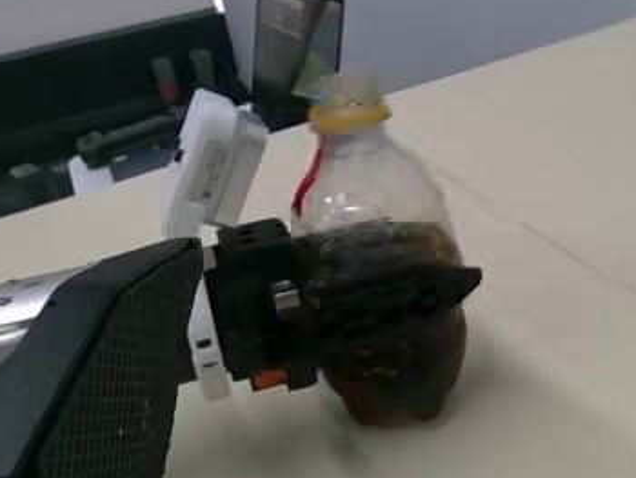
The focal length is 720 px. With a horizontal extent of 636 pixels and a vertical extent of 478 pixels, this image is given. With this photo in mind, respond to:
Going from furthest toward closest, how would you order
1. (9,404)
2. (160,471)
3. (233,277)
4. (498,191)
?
(498,191)
(233,277)
(160,471)
(9,404)

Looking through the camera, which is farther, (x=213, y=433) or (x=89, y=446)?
(x=213, y=433)

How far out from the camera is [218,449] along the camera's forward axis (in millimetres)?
344

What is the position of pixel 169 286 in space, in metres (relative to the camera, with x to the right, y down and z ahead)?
(-0.018, 0.006, 0.091)

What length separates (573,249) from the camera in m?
0.43

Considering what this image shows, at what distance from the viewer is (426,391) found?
32.9 cm

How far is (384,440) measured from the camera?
0.33 meters

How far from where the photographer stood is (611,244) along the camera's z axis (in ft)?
1.41

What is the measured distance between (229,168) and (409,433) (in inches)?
5.76

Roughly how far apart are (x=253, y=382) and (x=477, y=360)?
0.12 meters

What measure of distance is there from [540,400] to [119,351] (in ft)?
0.95

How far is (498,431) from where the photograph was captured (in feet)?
1.05

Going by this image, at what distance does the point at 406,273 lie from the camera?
30.2 cm

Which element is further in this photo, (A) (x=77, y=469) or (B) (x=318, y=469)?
(B) (x=318, y=469)

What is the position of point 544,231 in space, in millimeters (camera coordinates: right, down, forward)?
(147, -5, 459)

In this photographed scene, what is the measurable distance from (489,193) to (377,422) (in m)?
0.24

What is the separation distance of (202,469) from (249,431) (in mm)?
28

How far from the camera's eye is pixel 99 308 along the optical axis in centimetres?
7.5

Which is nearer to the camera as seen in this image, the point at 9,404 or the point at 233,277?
the point at 9,404

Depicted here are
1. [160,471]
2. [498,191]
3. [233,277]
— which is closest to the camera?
[160,471]

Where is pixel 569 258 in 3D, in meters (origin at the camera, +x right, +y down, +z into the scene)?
(0.152, 0.012, 0.426)

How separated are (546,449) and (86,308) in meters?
0.27

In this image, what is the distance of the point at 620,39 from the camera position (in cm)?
75.0
